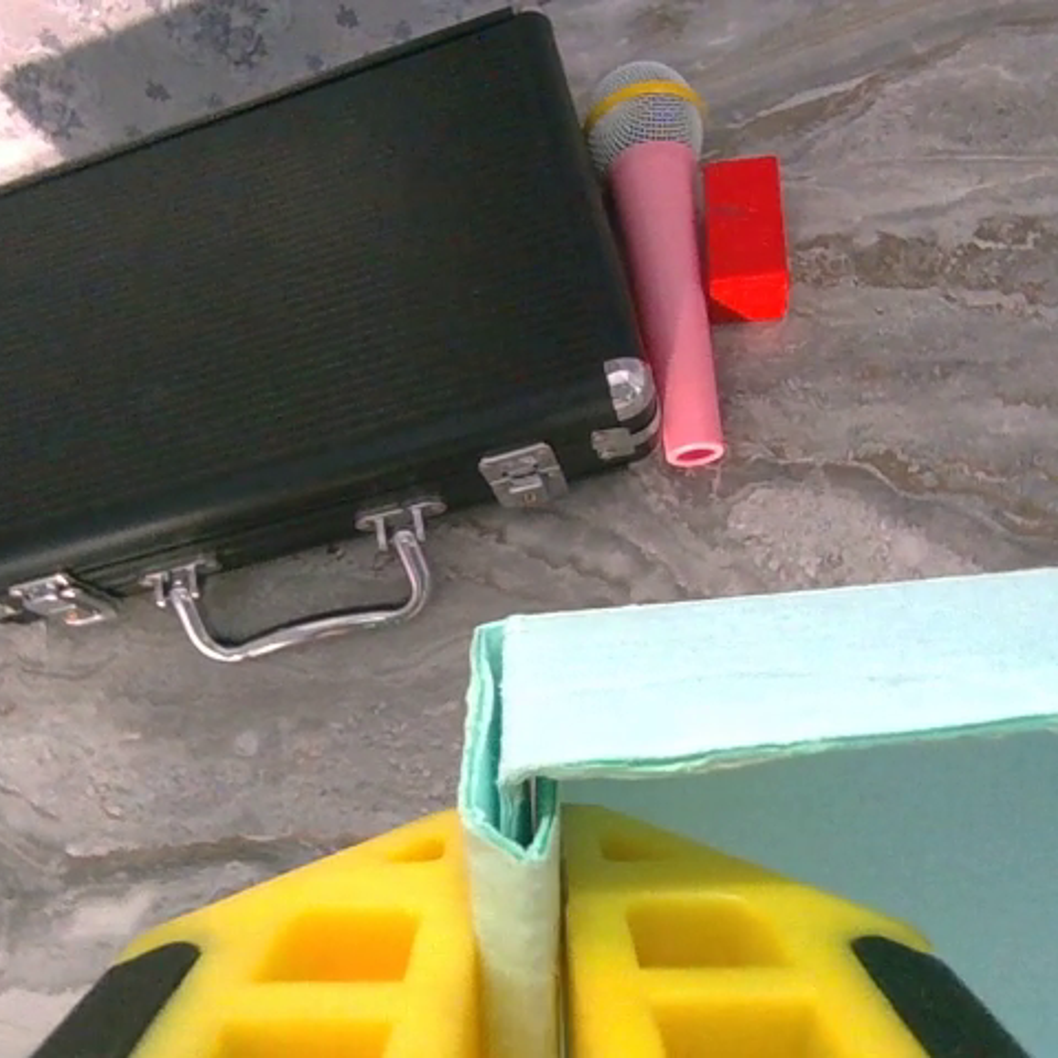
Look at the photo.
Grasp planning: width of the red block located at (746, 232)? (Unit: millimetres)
30 millimetres
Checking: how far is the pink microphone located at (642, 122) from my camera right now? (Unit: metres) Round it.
0.35 metres
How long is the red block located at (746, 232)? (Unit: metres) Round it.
0.06 metres
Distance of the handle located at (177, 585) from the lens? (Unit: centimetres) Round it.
34 centimetres
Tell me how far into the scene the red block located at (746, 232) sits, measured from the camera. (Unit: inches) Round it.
13 inches
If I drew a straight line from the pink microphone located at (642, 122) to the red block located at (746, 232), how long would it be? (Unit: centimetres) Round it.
6 centimetres
